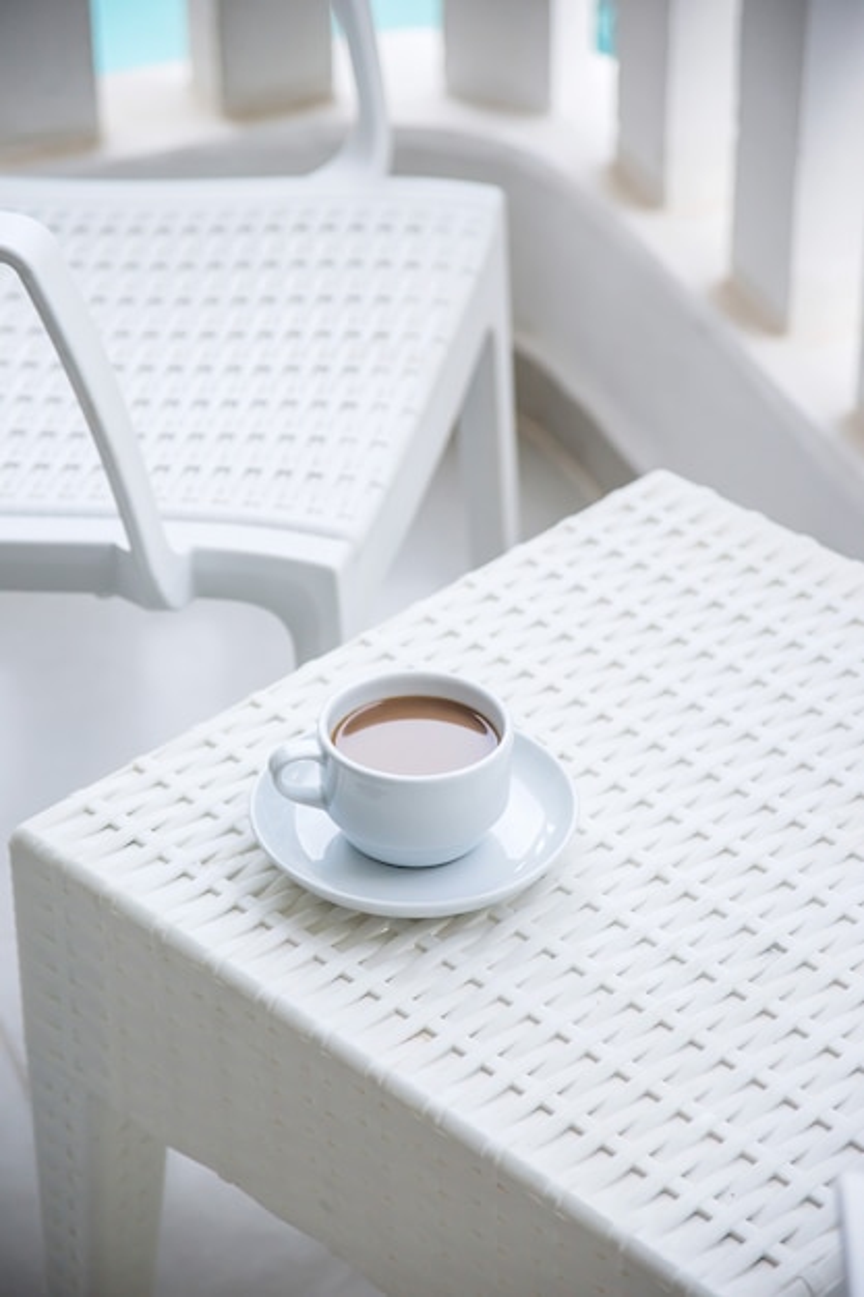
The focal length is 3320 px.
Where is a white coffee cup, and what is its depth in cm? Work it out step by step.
Location: (405, 746)
Endpoints: (270, 771), (510, 761)
Apparent size = √((510 − 270)² + (771 − 761)²) = 240 px
Physical size ≈ 10.8 cm
Depth = focal length × physical size / apparent size = 3320 × 10.8 / 240 = 149.4 cm
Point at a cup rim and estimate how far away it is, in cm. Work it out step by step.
Location: (405, 690)
Endpoints: (320, 717), (510, 719)
Apparent size = √((510 − 320)² + (719 − 717)²) = 190 px
Physical size ≈ 8.8 cm
Depth = focal length × physical size / apparent size = 3320 × 8.8 / 190 = 153.8 cm
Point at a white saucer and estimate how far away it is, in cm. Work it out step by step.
Location: (432, 883)
Endpoints: (278, 862), (572, 829)
Apparent size = √((572 − 278)² + (862 − 829)²) = 296 px
Physical size ≈ 13.4 cm
Depth = focal length × physical size / apparent size = 3320 × 13.4 / 296 = 150.3 cm
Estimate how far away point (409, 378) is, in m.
1.93
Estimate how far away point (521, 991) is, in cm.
144.7
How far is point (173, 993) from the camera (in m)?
1.49
